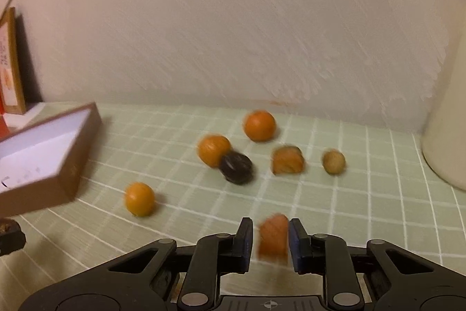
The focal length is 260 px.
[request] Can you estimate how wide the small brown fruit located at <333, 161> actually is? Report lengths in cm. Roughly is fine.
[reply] 3 cm
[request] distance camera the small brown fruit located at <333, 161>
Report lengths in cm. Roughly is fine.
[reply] 28 cm
